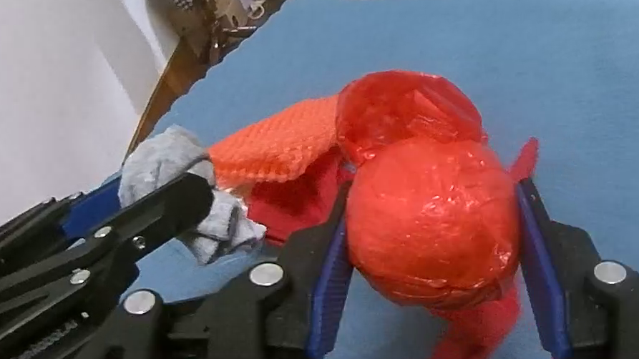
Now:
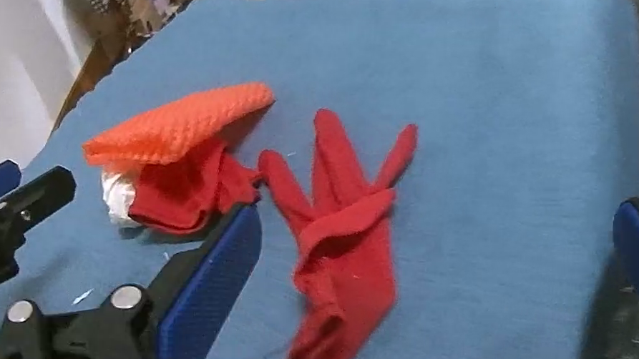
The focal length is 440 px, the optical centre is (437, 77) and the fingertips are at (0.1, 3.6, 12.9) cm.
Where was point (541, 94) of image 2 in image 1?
out of view
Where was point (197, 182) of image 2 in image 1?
[313, 197]
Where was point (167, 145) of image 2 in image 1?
[285, 164]
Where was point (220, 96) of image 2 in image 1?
[332, 109]
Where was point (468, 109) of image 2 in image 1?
[584, 120]
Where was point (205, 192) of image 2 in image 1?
[322, 206]
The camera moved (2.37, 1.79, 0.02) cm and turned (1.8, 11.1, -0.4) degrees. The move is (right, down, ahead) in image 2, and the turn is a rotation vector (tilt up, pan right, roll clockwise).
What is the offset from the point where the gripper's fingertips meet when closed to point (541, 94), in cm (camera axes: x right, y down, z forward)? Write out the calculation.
In image 1: out of view, so can't triangulate
Depth by eye ≈ 30.8 cm
Right of the camera = (x - centre x) * depth / focal length = (541 - 437) * 30.8 / 440 = 7.3 cm
Down from the camera = (y - centre y) * depth / focal length = (94 - 77) * 30.8 / 440 = 1.2 cm
From the fingertips = (right, down, depth) - fingertips = (7.3, 1.2, 30.8) - (0.1, 3.6, 12.9) = (7.2, -2.4, 17.9) cm
Between the fingers? no
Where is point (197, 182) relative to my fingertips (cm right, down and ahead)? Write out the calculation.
In image 1: (313, 197)
Lens distortion: too large to triangulate
Depth by eye ≈ 24.7 cm
Right of the camera ≈ -15.5 cm
Down from the camera ≈ 6.8 cm
From the fingertips = (right, down, depth) - fingertips = (-15.5, 6.8, 24.7) - (0.1, 3.6, 12.9) = (-15.6, 3.2, 11.8) cm
Between the fingers? no
